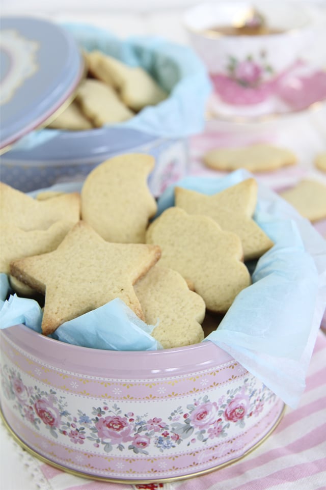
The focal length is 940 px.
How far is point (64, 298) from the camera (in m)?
0.484
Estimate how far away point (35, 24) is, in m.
0.715
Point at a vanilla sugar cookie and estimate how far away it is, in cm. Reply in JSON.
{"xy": [84, 275], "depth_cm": 49.6}
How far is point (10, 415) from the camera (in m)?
0.518
